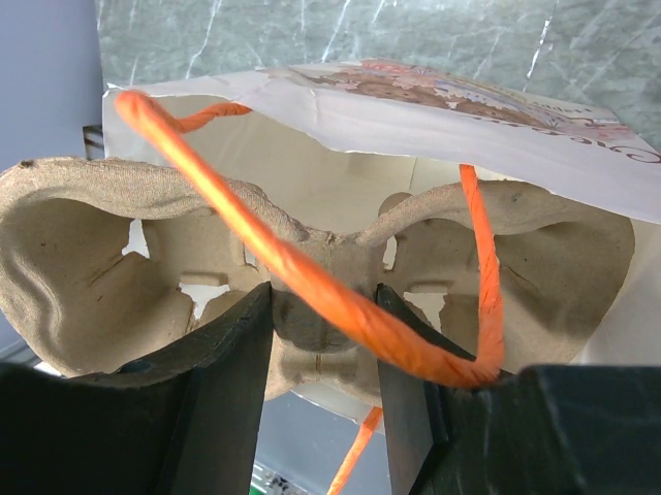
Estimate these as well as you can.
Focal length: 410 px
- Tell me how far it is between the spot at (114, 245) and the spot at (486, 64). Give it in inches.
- Estimated: 12.4 inches.
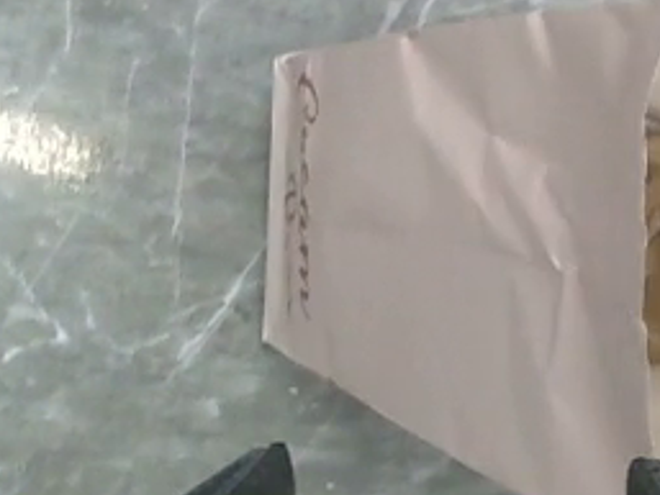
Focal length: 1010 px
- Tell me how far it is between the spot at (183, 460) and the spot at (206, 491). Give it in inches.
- Estimated: 12.0 inches.
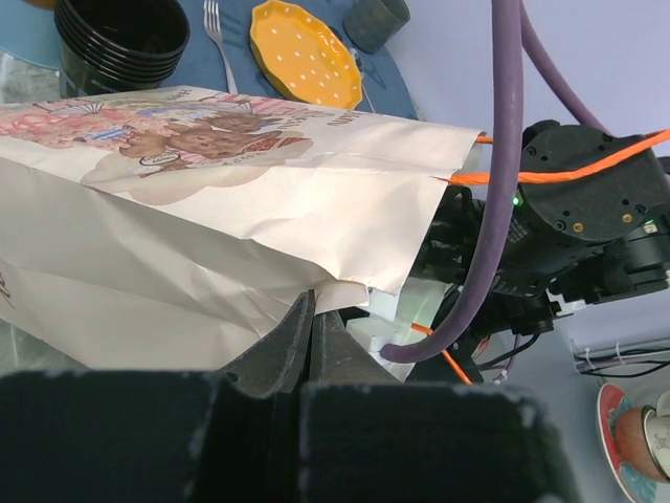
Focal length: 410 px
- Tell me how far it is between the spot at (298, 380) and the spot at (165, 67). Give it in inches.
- Estimated: 13.0 inches.
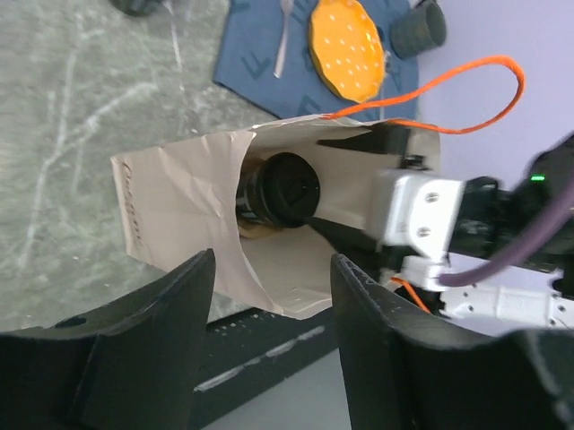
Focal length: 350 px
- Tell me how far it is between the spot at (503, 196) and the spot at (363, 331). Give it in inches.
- Estimated: 8.2 inches.
